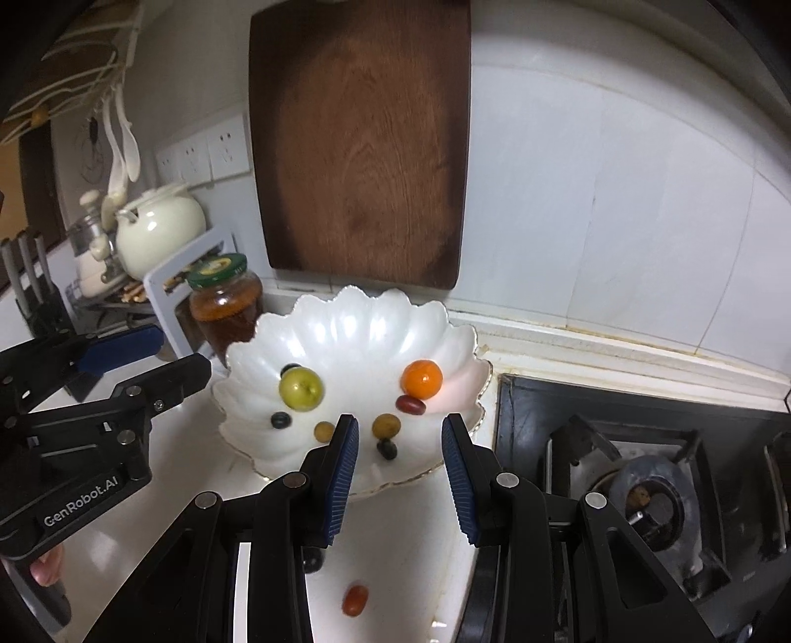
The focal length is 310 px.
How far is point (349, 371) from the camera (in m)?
0.372
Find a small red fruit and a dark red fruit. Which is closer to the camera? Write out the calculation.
Small red fruit: pixel (355, 599), depth ≈ 16.6 cm
Dark red fruit: pixel (410, 405), depth ≈ 31.1 cm
Comparison: 16.6 < 31.1
Closer to the camera: small red fruit
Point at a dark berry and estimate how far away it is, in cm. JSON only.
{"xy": [312, 560], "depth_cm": 18.6}
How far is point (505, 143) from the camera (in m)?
0.256
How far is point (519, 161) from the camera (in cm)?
26.5
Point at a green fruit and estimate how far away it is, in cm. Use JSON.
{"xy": [300, 389], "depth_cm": 29.7}
